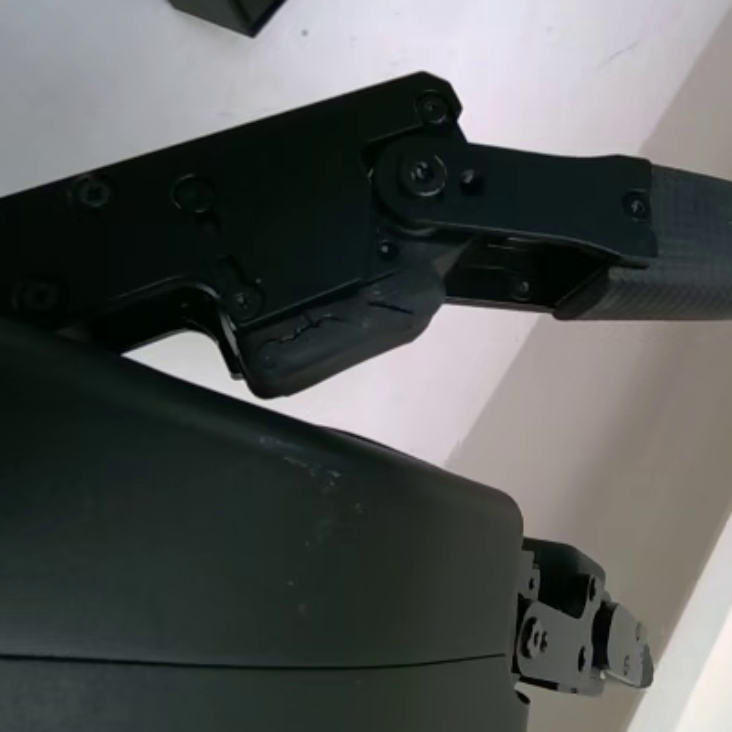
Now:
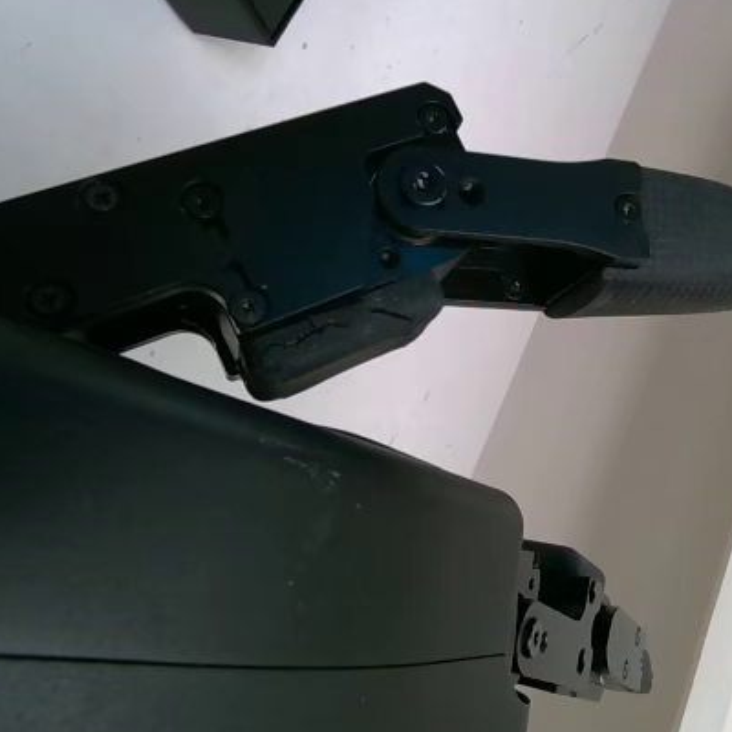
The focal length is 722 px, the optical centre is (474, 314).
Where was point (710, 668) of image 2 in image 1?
[650, 718]
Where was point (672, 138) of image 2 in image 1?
[698, 165]
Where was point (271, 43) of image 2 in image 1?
[252, 32]
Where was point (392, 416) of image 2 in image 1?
[361, 417]
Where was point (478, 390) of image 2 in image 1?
[459, 398]
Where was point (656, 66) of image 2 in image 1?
[692, 89]
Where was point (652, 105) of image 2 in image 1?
[682, 128]
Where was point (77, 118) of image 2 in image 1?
[32, 87]
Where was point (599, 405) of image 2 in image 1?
[582, 428]
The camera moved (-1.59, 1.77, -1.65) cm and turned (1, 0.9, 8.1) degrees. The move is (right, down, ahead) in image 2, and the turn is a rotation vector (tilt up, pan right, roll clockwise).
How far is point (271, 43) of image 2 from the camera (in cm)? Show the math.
In image 1: (252, 32)
Lens distortion: small
Corrected for the turn = (252, 32) rotated by (-1, -0.9, -8.1) degrees = (204, 80)
Disparity in x = 204 − 271 = -67 px
Pixels from centre = 204 − 474 = -270 px
Depth = (focal length × move right − pixels from centre × move ahead) / disparity = (722 × (-1.59) − (-270) × (-1.65)) / (-67) = (-1147.98 − 445.5) / (-67) = -1593.48 / (-67) = 23.8 cm
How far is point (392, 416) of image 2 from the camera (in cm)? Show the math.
In image 1: (361, 417)
Lens distortion: small
Corrected for the turn = (361, 417) rotated by (-1, -0.9, -8.1) degrees = (366, 446)
Disparity in y = 446 − 416 = 30 px
Pixels from centre = 446 − 314 = 132 px
Depth = (focal length × move down − pixels from centre × move ahead) / disparity = (722 × 1.77 − 132 × (-1.65)) / 30 = (1277.94 − (-217.8)) / 30 = 1495.74 / 30 = 49.9 cm
